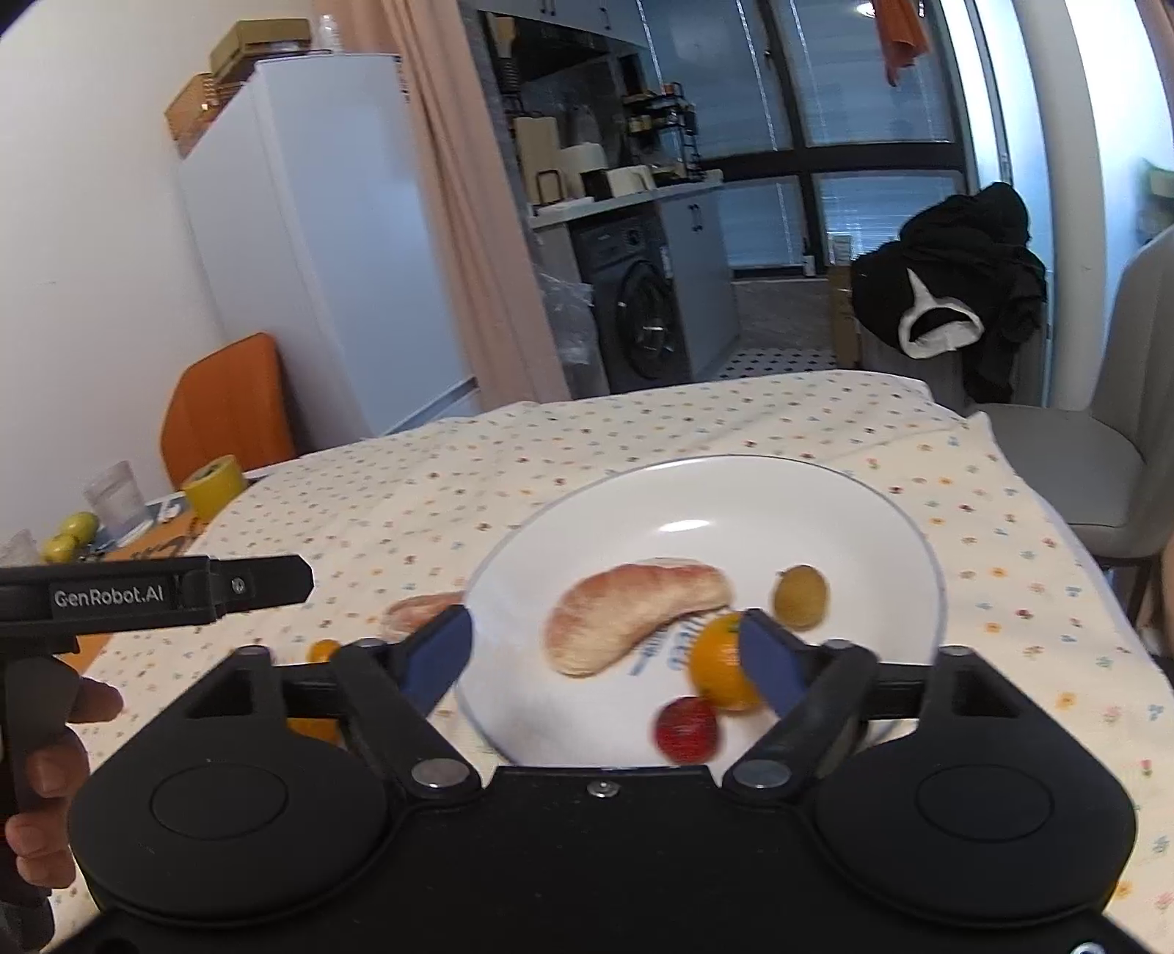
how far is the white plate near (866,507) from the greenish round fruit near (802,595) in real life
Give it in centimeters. 6.0
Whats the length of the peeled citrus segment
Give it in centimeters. 8.6
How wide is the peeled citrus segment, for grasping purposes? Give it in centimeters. 3.7
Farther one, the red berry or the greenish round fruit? greenish round fruit
